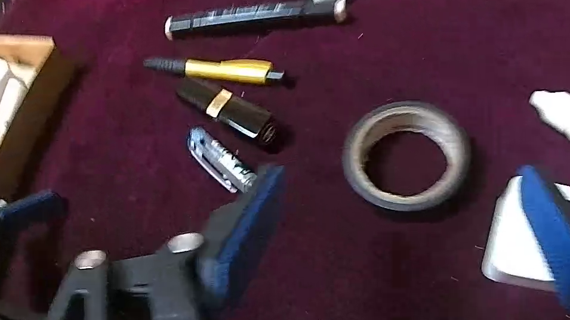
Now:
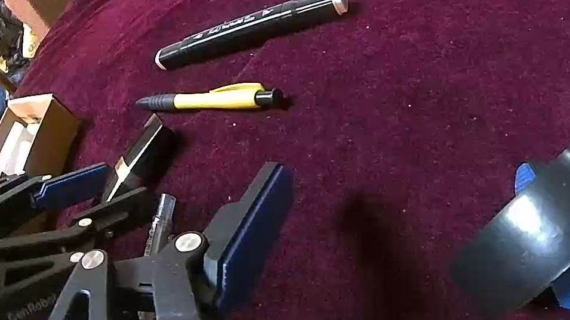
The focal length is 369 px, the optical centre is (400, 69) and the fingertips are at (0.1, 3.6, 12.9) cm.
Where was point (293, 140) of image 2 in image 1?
[296, 115]
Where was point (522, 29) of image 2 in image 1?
[480, 56]
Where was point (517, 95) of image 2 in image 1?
[469, 104]
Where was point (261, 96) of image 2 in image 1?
[272, 74]
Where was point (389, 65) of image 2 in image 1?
[377, 67]
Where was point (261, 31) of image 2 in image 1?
[270, 23]
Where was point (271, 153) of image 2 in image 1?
[275, 123]
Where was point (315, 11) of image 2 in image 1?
[318, 15]
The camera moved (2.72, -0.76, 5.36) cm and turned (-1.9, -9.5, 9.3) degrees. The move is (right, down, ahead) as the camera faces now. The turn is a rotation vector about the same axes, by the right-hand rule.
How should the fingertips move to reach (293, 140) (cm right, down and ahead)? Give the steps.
Match in image 1: (296, 115)
Lens distortion: small
With the camera's turn undone = (296, 115) rotated by (1.9, 9.5, -9.3) degrees = (367, 112)
Parallax in x = 367 - 293 = 74 px
Pixels from centre = 367 - 400 = -33 px
Depth = (focal length * move right - pixels from centre * move ahead) / parallax = (369 * 2.72 - (-33) * 5.36) / 74 = (1003.68 - (-176.88)) / 74 = 1180.56 / 74 = 16.0 cm
Right of the camera ~ -4.8 cm
Down from the camera ~ 3.2 cm
Offset = (right, down, depth) - fingertips = (-4.8, 3.2, 16.0) - (0.1, 3.6, 12.9) = (-4.9, -0.4, 3.1) cm
Between the fingers? no
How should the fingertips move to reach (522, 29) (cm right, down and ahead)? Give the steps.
Match in image 1: (480, 56)
Lens distortion: too large to triangulate
Depth ~ 16.3 cm
Right of the camera ~ 5.6 cm
Down from the camera ~ -1.8 cm
Offset = (right, down, depth) - fingertips = (5.6, -1.8, 16.3) - (0.1, 3.6, 12.9) = (5.5, -5.4, 3.4) cm
Between the fingers? no
